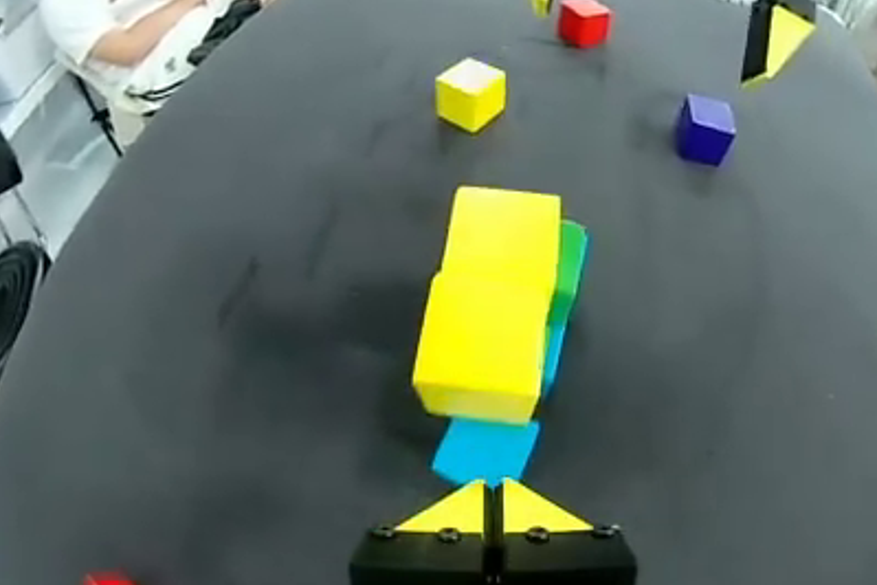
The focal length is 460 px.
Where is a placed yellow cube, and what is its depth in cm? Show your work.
Pixel: (502, 238)
Endpoints: (448, 227), (556, 246)
Span in pixels = sqrt((556 - 448)^2 + (246 - 227)^2) = 110 px
True span ≈ 3.1 cm
Distance from the camera = focal length * true span / span in pixels = 460 * 3.1 / 110 = 13.0 cm
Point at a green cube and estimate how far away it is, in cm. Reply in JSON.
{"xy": [574, 260], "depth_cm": 16.5}
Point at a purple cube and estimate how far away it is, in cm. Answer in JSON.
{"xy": [706, 122], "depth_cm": 24.3}
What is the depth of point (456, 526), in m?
0.084
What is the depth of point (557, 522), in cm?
8.5
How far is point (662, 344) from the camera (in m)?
0.212
